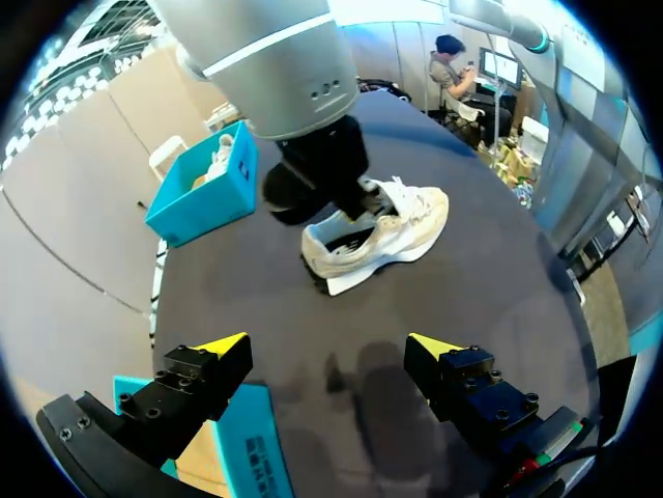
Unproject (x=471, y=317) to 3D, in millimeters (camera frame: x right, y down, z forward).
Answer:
(230, 103, 290)

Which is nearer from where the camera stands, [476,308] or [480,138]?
[476,308]

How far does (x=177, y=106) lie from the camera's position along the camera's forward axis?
1.60m

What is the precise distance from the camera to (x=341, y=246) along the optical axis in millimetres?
369

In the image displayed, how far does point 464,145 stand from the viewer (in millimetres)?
509

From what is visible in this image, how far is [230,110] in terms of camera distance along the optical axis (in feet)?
5.09

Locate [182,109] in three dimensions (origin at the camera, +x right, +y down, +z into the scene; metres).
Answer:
(-1.688, -1.669, 1.682)

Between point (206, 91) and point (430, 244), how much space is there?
2739 millimetres

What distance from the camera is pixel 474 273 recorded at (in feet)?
1.07

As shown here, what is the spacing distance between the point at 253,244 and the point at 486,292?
0.48m

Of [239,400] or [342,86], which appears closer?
[342,86]

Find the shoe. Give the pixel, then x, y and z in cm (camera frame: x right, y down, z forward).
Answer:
[409,220], at (12.3, -5.2, 31.9)

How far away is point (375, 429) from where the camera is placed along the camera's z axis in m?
0.24

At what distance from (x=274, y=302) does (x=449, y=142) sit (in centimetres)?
64.6

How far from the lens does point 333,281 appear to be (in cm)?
35.5

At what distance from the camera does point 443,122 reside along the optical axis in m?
1.82

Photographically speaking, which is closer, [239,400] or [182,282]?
[239,400]

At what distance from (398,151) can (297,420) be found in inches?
25.73
